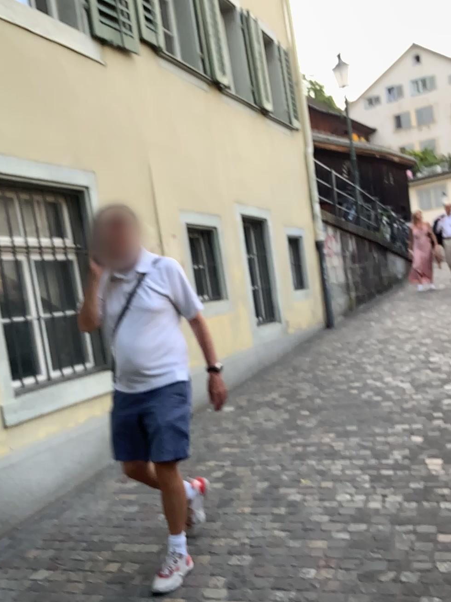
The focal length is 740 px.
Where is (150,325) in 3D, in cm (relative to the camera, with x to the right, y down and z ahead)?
(-34, 11, 341)

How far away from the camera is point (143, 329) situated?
340 cm

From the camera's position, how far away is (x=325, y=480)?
4.37m

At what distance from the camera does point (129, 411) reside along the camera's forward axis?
3389 millimetres

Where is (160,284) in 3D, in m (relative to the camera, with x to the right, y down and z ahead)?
(-0.29, -0.07, 3.37)

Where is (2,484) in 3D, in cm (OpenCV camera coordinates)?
(-127, 104, 421)

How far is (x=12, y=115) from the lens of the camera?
16.2 feet

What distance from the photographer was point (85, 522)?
4151 millimetres

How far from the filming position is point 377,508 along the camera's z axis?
3819 mm

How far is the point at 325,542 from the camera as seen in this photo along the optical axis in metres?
3.48

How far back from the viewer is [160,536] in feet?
12.6

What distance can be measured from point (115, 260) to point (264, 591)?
5.26 feet

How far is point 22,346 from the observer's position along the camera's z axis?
4.71 meters
